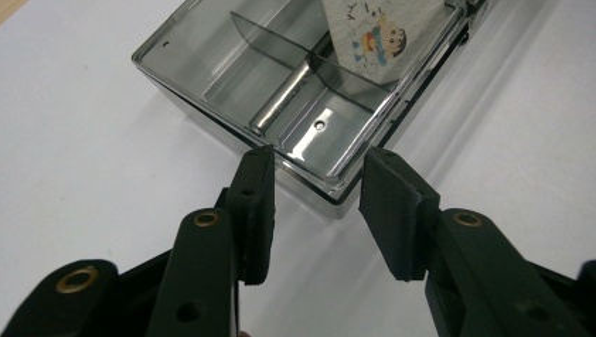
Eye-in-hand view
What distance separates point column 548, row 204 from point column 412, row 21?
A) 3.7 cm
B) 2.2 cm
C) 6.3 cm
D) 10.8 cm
D) 10.8 cm

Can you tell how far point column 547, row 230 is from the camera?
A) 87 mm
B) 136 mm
B) 136 mm

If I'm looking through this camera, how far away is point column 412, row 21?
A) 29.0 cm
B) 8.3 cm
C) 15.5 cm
C) 15.5 cm

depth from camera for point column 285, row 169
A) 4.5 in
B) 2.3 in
A) 4.5 in

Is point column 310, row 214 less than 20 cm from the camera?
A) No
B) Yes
B) Yes

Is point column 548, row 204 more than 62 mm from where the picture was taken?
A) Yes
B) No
A) Yes

